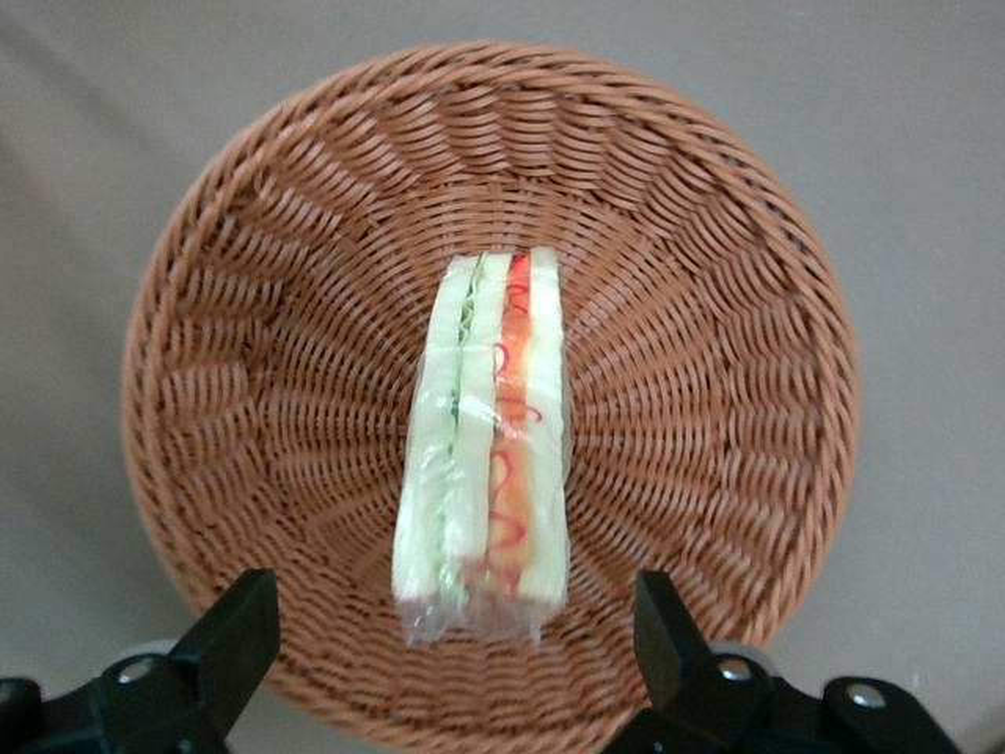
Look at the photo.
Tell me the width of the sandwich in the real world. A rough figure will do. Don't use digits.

fifty-three millimetres

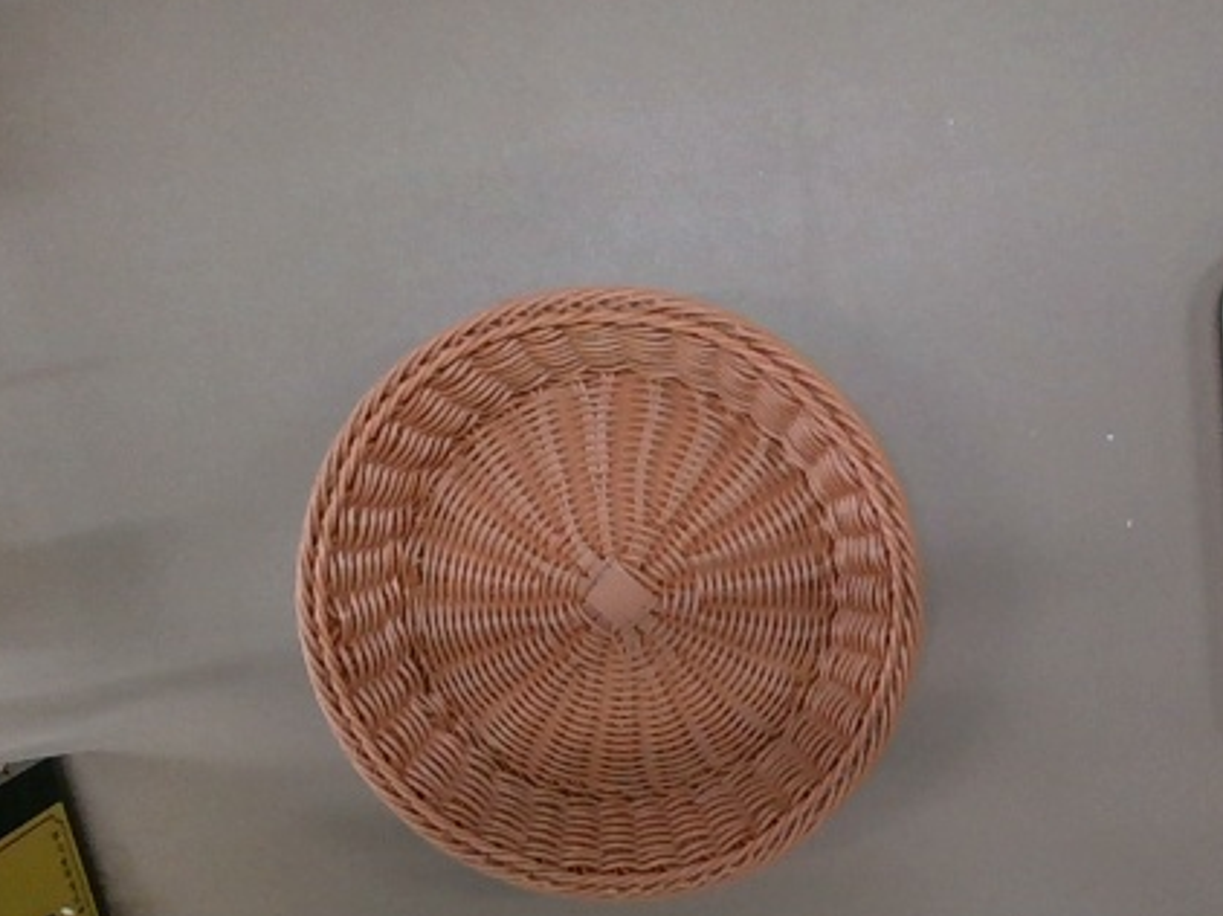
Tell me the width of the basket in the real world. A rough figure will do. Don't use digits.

two hundred ninety-one millimetres

